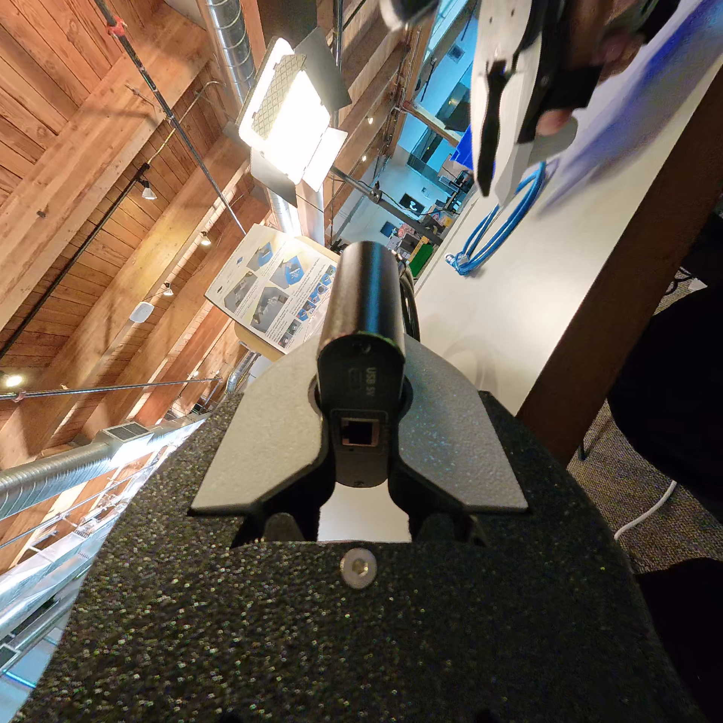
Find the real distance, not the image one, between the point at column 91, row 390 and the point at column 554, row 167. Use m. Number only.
4.01

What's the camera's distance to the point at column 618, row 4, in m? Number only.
0.18

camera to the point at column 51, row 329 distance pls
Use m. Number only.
3.01

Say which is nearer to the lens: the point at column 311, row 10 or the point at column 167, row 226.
point at column 311, row 10

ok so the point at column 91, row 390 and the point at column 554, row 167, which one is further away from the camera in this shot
point at column 91, row 390

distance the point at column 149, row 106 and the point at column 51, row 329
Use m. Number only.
2.31

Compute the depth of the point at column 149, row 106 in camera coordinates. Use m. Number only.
2.23

